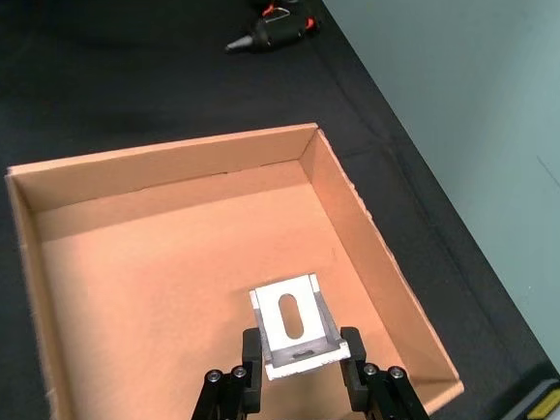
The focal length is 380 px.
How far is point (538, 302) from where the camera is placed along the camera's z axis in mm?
580

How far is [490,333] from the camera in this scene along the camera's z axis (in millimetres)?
300

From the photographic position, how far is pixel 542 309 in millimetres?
576

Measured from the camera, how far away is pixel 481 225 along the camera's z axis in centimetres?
64.1

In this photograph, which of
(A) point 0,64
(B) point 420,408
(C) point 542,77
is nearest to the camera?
(B) point 420,408

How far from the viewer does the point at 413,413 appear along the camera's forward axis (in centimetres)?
11.9

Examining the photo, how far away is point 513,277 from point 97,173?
2.056ft

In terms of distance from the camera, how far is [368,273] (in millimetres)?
274

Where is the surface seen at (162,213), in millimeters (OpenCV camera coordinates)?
(-79, 2, 254)

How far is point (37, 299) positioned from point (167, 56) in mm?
232

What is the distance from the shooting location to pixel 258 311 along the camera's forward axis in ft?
0.53

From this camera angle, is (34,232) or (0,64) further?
(0,64)

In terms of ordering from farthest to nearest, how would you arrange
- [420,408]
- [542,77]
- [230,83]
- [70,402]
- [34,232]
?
[542,77]
[230,83]
[34,232]
[70,402]
[420,408]

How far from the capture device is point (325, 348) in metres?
0.15

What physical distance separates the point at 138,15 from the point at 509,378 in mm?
431

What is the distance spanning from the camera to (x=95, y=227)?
0.771ft

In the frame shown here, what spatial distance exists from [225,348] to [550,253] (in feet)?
1.74

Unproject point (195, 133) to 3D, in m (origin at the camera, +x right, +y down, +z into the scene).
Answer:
(-0.067, -0.061, 0.301)

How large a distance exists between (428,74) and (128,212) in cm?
61.2

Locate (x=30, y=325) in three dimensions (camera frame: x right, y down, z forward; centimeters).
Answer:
(-13.3, 6.2, 19.9)

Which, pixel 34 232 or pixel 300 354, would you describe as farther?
pixel 34 232

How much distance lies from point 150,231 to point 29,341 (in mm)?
88

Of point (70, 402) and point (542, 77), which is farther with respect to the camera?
point (542, 77)
